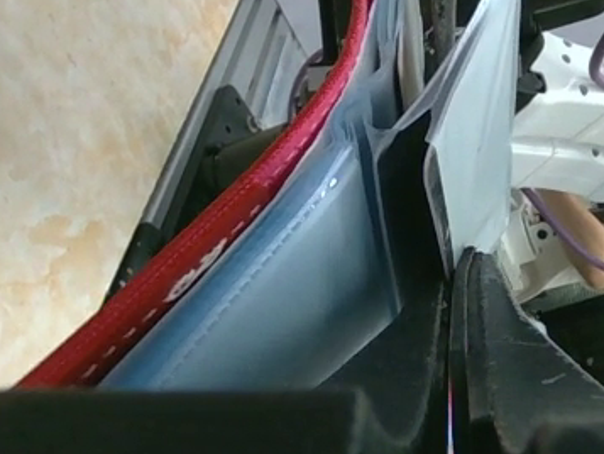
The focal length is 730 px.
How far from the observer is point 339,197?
4.52 inches

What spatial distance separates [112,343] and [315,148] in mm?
39

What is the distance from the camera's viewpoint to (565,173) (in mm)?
506

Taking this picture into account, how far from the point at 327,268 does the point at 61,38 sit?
0.353 metres

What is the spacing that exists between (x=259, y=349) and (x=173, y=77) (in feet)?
1.445

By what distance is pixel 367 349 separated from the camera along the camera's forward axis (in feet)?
0.320

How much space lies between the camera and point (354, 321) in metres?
0.126

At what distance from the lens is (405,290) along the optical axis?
0.133 m

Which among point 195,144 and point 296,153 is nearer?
point 296,153

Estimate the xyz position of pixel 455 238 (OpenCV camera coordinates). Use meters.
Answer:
(0.028, 0.002, 0.133)

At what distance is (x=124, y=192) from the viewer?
0.435m

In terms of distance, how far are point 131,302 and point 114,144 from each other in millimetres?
356

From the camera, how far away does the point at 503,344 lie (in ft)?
0.317

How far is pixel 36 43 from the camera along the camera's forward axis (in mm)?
404

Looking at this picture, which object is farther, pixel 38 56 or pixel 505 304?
pixel 38 56

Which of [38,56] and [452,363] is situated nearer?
[452,363]

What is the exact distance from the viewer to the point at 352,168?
0.382 ft

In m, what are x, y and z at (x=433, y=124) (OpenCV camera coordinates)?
(0.022, -0.017, 0.120)

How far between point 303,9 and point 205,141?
301mm

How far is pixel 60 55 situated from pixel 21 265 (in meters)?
0.127

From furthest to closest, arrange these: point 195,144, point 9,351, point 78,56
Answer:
1. point 195,144
2. point 78,56
3. point 9,351

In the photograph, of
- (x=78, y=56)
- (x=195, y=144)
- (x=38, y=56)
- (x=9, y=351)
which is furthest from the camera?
(x=195, y=144)

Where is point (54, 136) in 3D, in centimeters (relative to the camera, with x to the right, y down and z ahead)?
(-12.0, -4.6, 39.6)
